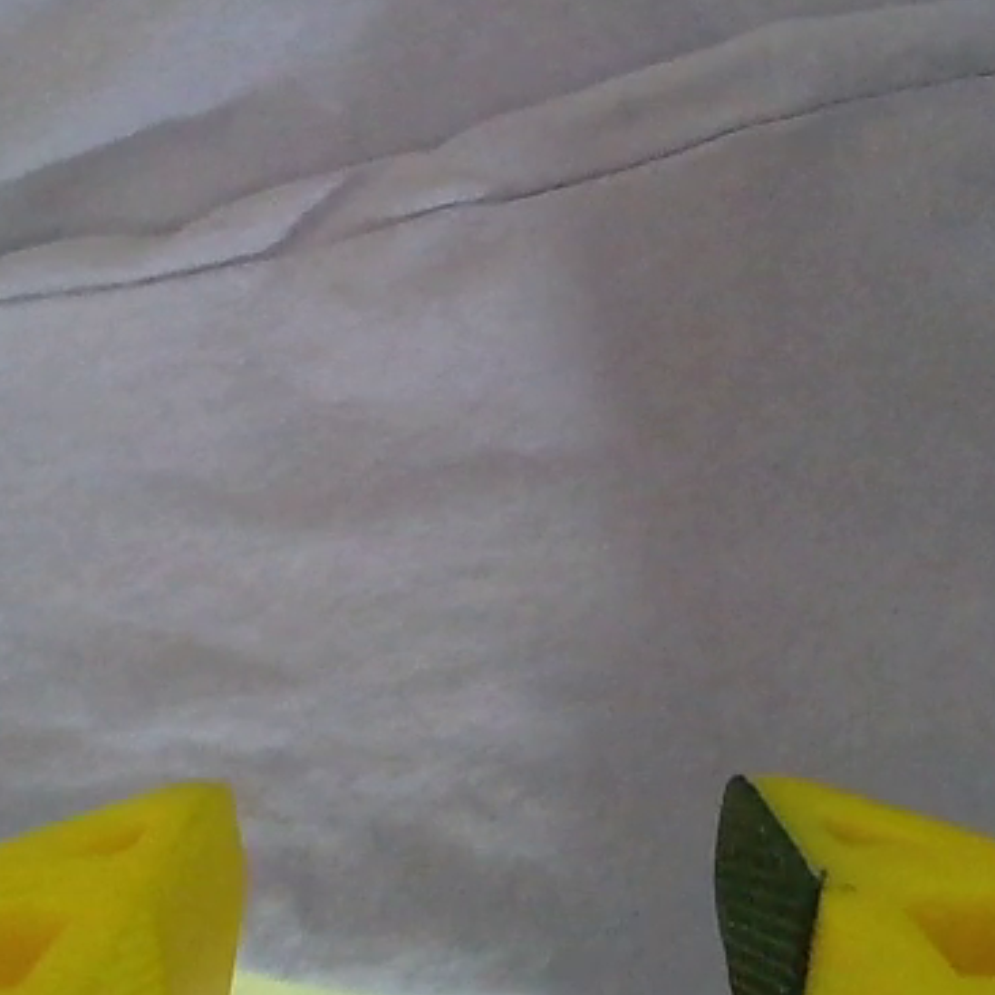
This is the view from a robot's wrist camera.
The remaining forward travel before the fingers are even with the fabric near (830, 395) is 6.9cm.
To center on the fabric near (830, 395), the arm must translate right.
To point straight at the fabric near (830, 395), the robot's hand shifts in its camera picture up.
